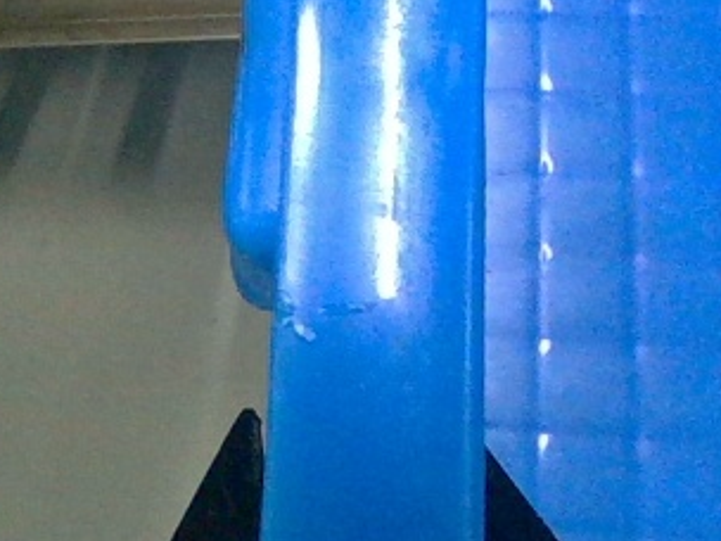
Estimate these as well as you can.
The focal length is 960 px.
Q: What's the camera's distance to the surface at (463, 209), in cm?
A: About 7.3 cm.
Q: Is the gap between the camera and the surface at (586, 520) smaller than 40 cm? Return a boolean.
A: true
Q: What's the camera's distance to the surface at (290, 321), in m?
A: Roughly 0.070 m from the viewpoint.
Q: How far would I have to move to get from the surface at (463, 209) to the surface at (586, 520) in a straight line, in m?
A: roughly 0.158 m
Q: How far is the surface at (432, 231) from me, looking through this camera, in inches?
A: It's roughly 2.9 in from the lens.
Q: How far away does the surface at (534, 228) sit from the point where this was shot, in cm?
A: Close to 23.2 cm.
